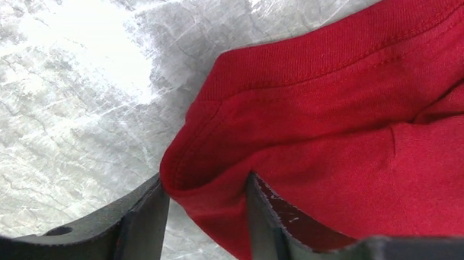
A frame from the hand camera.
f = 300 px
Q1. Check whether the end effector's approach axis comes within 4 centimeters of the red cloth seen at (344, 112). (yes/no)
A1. No.

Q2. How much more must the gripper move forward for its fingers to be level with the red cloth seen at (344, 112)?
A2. 0.7 inches.

